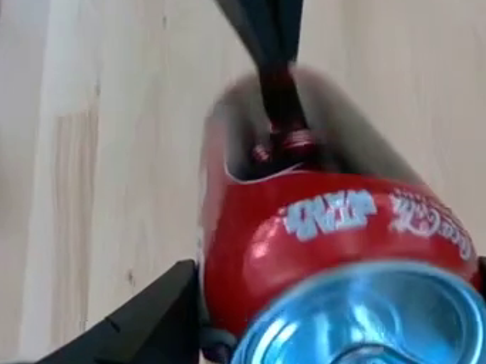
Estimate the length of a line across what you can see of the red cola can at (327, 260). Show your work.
Real span ≈ 5.0 cm
Opposite edges: (202, 289), (465, 230)
Span in the image = √((465 − 202)² + (289 − 230)²) = 270 px
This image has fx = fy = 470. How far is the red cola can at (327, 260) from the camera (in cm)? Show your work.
Distance from the camera = focal length × real span ÷ span in the image = 470 × 5.0 ÷ 270 = 8.7 cm
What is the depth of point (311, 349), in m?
0.080
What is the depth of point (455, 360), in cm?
8.5
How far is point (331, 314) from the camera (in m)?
0.078
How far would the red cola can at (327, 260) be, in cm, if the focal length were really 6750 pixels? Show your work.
Distance from the camera = focal length × real span ÷ span in the image = 6750 × 5.0 ÷ 270 = 125.0 cm
